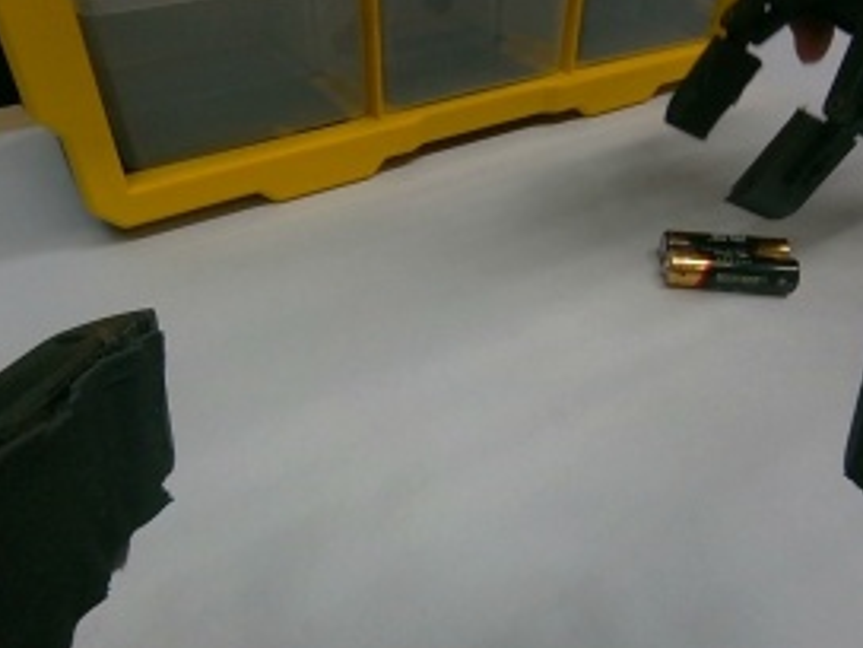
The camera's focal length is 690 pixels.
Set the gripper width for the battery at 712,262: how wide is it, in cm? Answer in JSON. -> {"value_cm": 2.3}
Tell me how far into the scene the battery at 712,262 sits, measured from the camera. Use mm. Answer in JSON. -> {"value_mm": 270}
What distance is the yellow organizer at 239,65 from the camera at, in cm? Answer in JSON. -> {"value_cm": 28.7}
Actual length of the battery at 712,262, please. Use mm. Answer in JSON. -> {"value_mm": 52}
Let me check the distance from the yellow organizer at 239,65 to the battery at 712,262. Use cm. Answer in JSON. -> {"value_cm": 20.9}
